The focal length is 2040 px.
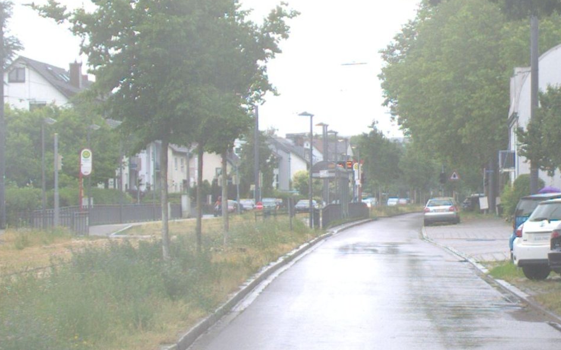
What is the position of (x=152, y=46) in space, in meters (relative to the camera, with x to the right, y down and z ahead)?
(-1.82, -1.82, 29.22)

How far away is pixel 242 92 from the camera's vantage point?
3596 centimetres

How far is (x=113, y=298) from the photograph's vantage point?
2245 cm

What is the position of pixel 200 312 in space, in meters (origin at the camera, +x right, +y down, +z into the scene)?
(-0.88, 1.51, 22.45)

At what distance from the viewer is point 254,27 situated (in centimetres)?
3590

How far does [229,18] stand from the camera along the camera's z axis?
101 feet

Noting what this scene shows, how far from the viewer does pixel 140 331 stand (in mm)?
19377

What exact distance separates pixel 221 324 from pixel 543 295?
10460 mm

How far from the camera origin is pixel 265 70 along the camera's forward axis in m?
36.4

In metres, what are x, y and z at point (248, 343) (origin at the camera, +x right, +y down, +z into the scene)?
(-0.32, 1.72, 20.82)

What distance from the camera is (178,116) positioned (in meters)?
29.5

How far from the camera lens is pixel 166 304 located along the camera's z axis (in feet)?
75.1

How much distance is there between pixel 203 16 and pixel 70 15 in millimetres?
1934

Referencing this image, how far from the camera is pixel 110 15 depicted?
29.1m

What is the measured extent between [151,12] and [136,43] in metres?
0.48

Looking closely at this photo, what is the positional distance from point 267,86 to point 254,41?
865 millimetres
